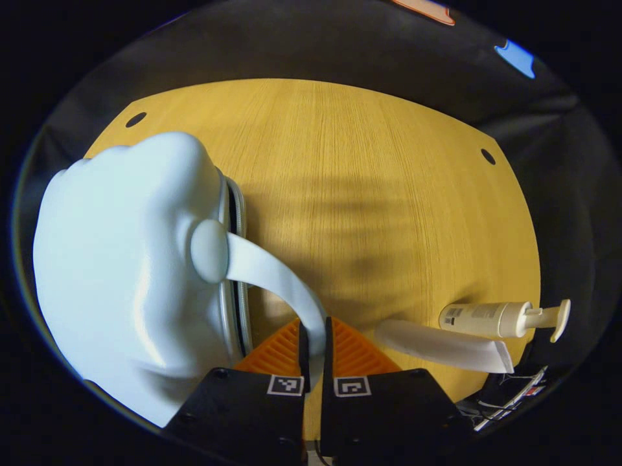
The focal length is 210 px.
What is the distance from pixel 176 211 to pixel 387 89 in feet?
1.730

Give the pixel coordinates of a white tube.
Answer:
[444,347]

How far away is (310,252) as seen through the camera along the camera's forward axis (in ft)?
0.778

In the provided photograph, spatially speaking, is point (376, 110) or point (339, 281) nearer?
point (339, 281)

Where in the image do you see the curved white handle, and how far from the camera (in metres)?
[282,277], 0.124 metres

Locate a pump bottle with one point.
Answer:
(499, 318)

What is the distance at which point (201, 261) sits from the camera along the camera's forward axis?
0.101m

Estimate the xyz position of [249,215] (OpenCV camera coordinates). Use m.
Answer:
(-0.074, -0.024, 0.243)

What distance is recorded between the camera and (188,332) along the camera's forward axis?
0.088 metres

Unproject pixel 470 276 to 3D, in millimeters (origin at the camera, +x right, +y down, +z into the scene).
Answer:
(253, 78, 252)

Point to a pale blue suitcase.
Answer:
(120, 265)

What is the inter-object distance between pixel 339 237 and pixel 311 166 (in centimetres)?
12.1

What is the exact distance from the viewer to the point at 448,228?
10.74 inches

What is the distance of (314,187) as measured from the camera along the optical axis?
265 millimetres

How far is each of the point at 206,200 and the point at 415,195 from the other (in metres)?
0.282

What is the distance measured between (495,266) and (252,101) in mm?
581

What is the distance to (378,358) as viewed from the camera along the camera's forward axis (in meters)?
0.083

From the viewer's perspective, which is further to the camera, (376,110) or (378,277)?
(376,110)

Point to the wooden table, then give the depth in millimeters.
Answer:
(359, 195), 270 millimeters

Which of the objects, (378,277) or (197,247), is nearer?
(197,247)

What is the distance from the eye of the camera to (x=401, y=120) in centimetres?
34.5

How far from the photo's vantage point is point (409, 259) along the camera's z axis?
24.8 cm
